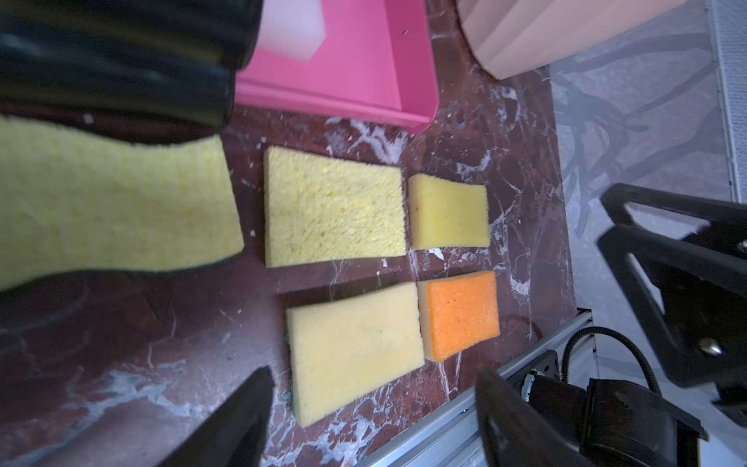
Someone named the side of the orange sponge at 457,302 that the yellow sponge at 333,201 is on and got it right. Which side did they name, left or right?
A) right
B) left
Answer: B
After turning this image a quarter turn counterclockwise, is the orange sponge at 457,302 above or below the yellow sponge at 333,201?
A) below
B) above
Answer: B
